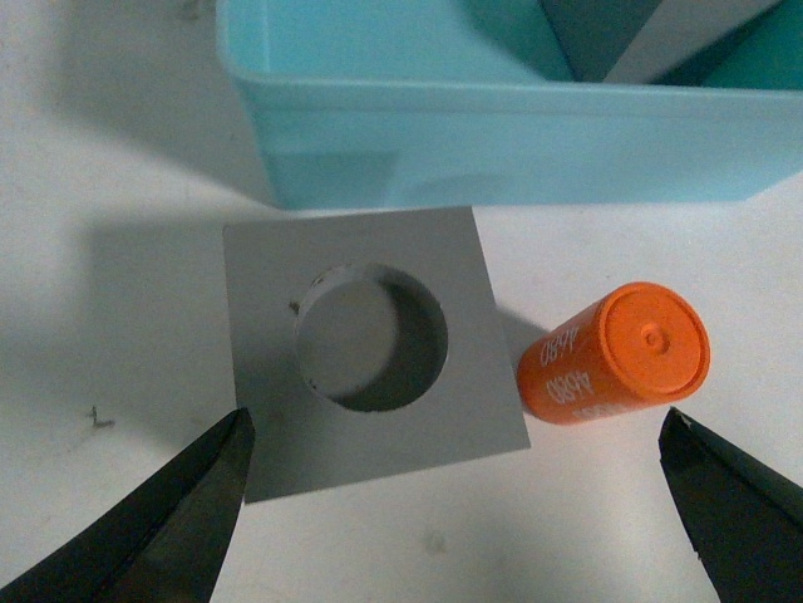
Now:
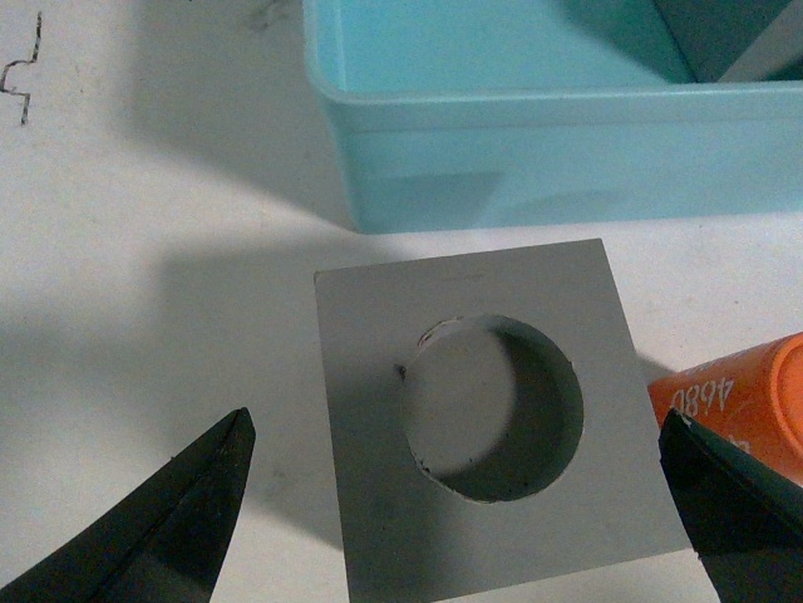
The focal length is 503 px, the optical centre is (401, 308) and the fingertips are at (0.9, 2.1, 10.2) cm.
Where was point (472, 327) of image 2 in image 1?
[362, 277]
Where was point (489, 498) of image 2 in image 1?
[367, 409]
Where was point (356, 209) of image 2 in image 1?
[273, 184]
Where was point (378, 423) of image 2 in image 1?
[273, 349]
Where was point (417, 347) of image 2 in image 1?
[310, 288]
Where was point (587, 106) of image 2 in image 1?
[473, 95]
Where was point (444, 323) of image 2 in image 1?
[335, 269]
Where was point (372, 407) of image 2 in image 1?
[267, 337]
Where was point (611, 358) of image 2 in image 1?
[473, 300]
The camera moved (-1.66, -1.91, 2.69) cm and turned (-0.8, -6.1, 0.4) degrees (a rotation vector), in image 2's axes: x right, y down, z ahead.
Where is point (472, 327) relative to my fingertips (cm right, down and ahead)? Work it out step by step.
Same point in image 1: (362, 277)
Lens distortion: small
With the camera's turn undone = (362, 277) rotated by (0.8, 6.1, -0.4) degrees = (415, 270)
Parallax in x = 415 − 472 = -57 px
Pixels from centre = 415 − 401 = 14 px
Depth = (focal length × move right − pixels from centre × move ahead) / parallax = (503 × (-1.66) − 14 × 2.69) / (-57) = (-834.98 − 37.66) / (-57) = -872.64 / (-57) = 15.3 cm
Right of the camera = (x − centre x) × depth / focal length = (472 − 401) × 15.3 / 503 = 2.2 cm
Down from the camera = (y − centre y) × depth / focal length = (327 − 308) × 15.3 / 503 = 0.6 cm
From the fingertips = (right, down, depth) − fingertips = (2.2, 0.6, 15.3) − (0.9, 2.1, 10.2) = (1.3, -1.5, 5.1) cm
If I closed now, would that point be between the fingertips? no
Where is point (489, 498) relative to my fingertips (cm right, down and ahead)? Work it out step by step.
Same point in image 1: (367, 409)
Lens distortion: small
With the camera's turn undone = (367, 409) rotated by (0.8, 6.1, -0.4) degrees = (421, 402)
Parallax in y = 402 − 498 = -96 px
Pixels from centre = 402 − 308 = 94 px
Depth = (focal length × move down − pixels from centre × move ahead) / parallax = (503 × (-1.91) − 94 × 2.69) / (-96) = (-960.73 − 252.86) / (-96) = -1213.59 / (-96) = 12.6 cm
Right of the camera = (x − centre x) × depth / focal length = (489 − 401) × 12.6 / 503 = 2.2 cm
Down from the camera = (y − centre y) × depth / focal length = (498 − 308) × 12.6 / 503 = 4.8 cm
From the fingertips = (right, down, depth) − fingertips = (2.2, 4.8, 12.6) − (0.9, 2.1, 10.2) = (1.3, 2.7, 2.4) cm
If I closed now, would that point be between the fingertips? no
